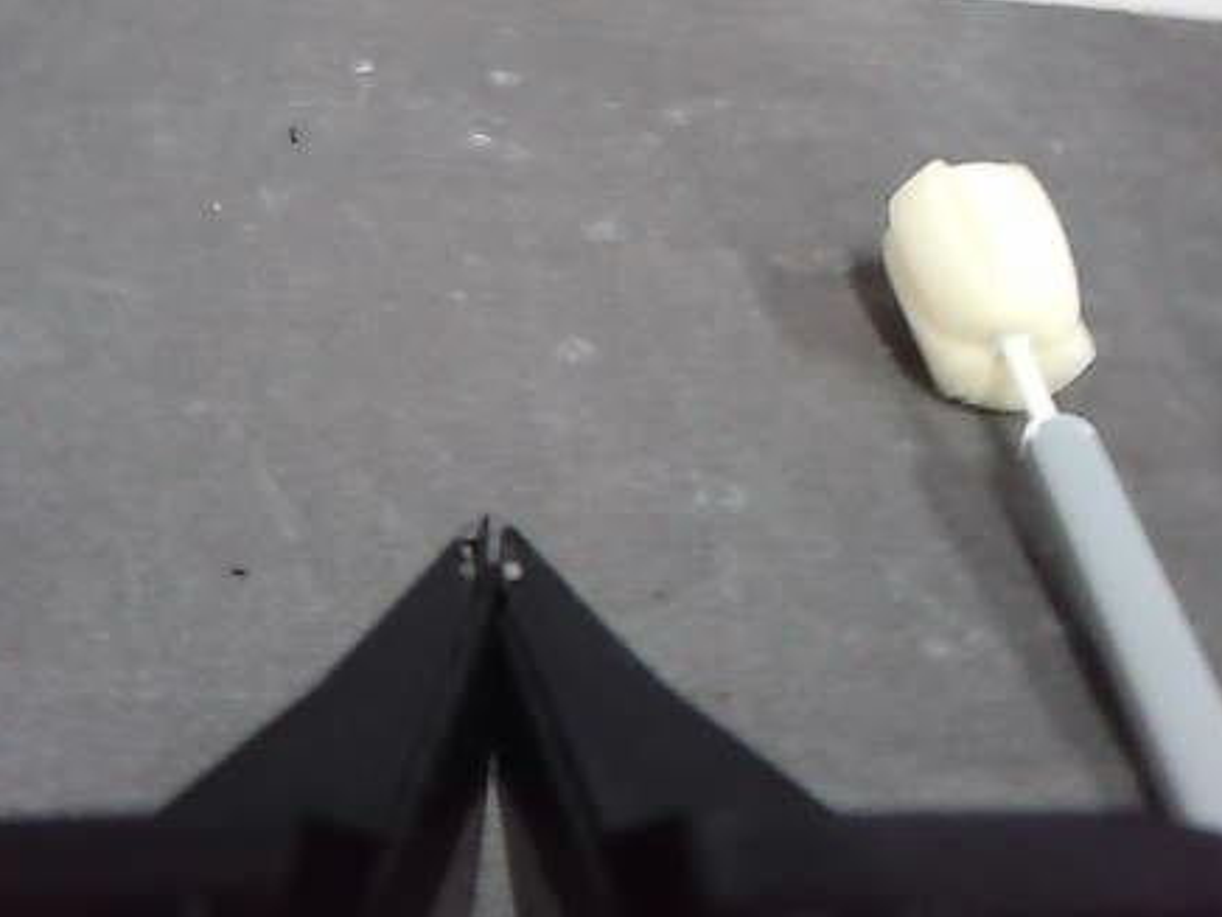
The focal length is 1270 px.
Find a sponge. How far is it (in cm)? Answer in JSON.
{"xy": [982, 270], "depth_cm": 37.4}
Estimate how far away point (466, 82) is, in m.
0.571
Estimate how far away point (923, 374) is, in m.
0.412
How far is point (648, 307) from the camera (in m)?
0.426
